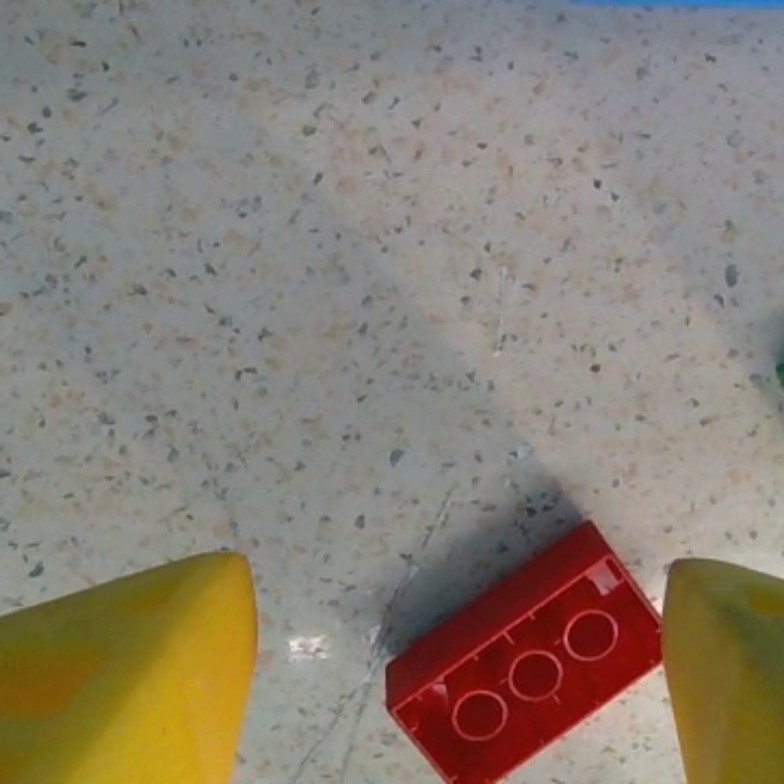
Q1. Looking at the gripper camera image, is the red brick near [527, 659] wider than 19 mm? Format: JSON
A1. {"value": true}

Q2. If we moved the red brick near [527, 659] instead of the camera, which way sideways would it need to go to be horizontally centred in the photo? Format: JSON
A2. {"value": "left"}

